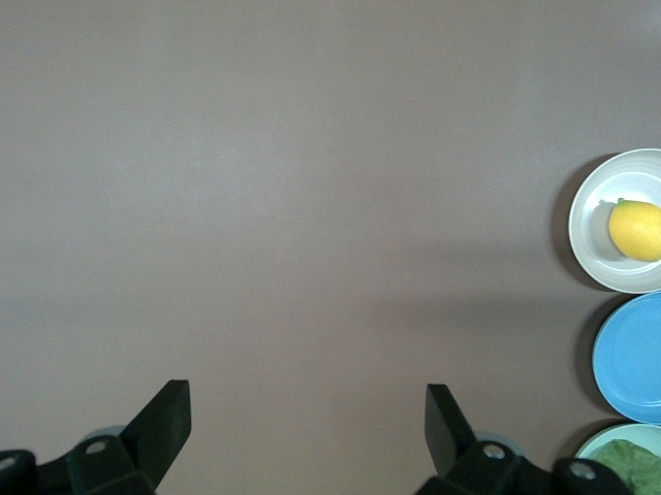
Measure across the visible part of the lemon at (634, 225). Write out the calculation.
Physical size ≈ 7.6 cm
Edge pixels: (634, 201), (634, 259)
Size in the image = 259 − 201 = 58 px
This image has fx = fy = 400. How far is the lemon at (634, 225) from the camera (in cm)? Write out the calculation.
Depth = focal length × physical size / size in the image = 400 × 7.6 / 58 = 52.4 cm
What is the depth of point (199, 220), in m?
0.58
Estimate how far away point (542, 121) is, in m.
0.56
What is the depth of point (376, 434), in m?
0.61
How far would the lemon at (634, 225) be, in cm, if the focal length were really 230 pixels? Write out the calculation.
Depth = focal length × physical size / size in the image = 230 × 7.6 / 58 = 30.1 cm
